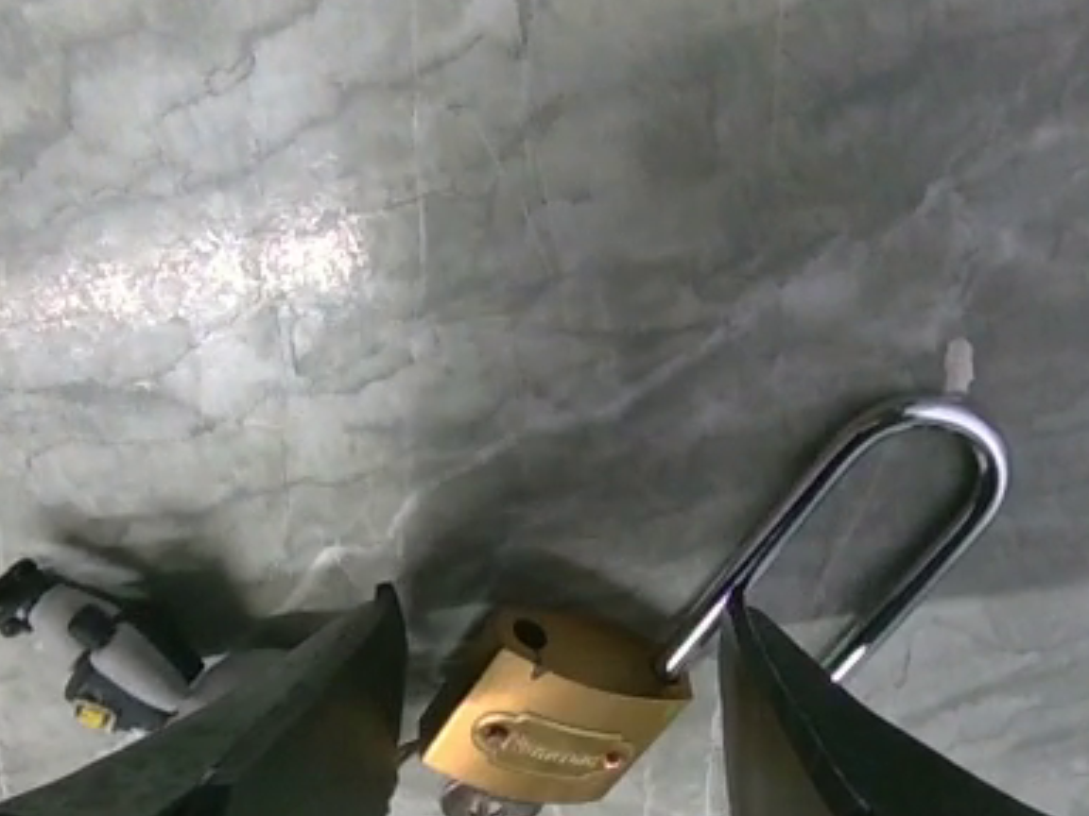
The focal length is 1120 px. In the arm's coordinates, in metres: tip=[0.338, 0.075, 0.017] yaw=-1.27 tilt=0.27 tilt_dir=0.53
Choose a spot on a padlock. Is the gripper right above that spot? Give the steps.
Padlock: at (565, 698)
Spot straight below the gripper: (556, 611)
Gap right in the picture ≈ 0.002 m
Gap up in the picture ≈ -0.007 m
Picture right, in the arm's axes = (cos(yaw), sin(yaw)) = (cos(-1.27), sin(-1.27)) = (0.296, -0.955)
Picture up, in the arm's axes = (-sin(yaw), cos(yaw)) = (0.955, 0.296)
Move = gap right · picture right + gap up · picture up = 0.002 · (0.296, -0.955) + (-0.007) · (0.955, 0.296) = (-0.006, -0.004) m
Target = tip + move = (0.338, 0.075) + (-0.006, -0.004) = (0.332, 0.071) m
Distance to move = √((-0.006)² + (-0.004)²) = 0.007 m
Lined up (within 0.02 m)? 0.007 < 0.02, so yes
